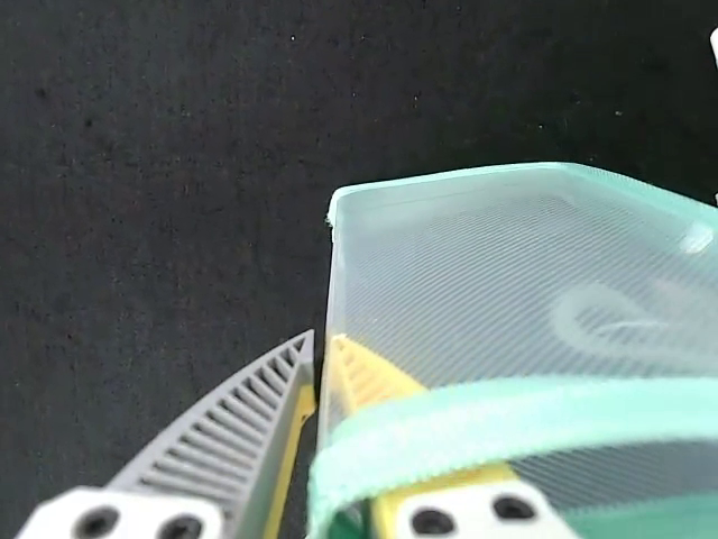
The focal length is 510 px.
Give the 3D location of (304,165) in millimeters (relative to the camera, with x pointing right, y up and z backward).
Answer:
(-22, 51, -266)

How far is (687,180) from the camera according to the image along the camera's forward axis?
0.264m

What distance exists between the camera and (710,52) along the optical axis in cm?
25.8

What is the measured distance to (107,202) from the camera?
0.269m

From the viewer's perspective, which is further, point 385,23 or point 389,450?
point 385,23

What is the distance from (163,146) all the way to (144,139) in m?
0.010

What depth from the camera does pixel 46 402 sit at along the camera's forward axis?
0.281m

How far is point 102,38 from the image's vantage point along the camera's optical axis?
10.29 inches

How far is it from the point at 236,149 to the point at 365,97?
0.236ft

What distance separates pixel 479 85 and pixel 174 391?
22.9 cm

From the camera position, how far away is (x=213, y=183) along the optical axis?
0.267 m

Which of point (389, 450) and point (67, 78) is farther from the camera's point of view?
point (67, 78)

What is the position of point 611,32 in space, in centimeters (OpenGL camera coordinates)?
(13.4, 11.6, -25.8)

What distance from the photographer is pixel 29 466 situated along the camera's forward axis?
0.934 ft

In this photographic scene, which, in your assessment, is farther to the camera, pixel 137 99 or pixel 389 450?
pixel 137 99

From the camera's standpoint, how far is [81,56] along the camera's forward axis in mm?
262

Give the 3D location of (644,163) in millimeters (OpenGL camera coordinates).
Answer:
(154, 51, -265)

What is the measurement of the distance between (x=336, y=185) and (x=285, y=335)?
85 mm

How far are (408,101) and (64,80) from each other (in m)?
0.177

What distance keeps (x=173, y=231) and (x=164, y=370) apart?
0.076 metres

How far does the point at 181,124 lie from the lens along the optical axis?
0.264 meters
